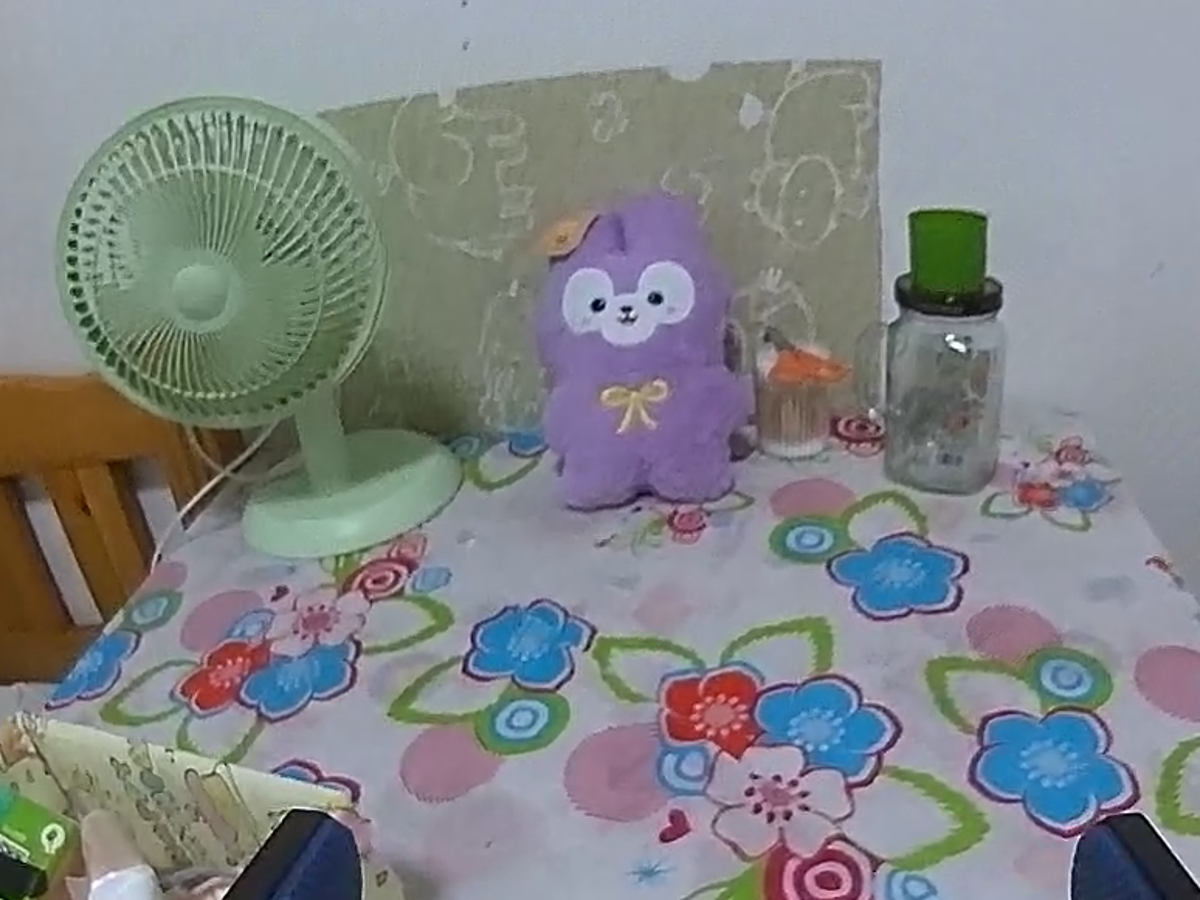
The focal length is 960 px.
Operator: width of the purple plush toy, in centimeters?
Robot: Approx. 13 centimetres
Operator: Report the depth value at the purple plush toy. Give it in centimeters.
Robot: Approx. 64 centimetres
Operator: distance the green desk fan seen at (217, 237) and the purple plush toy seen at (647, 405)
Give it in centimeters.
Robot: Approx. 30 centimetres
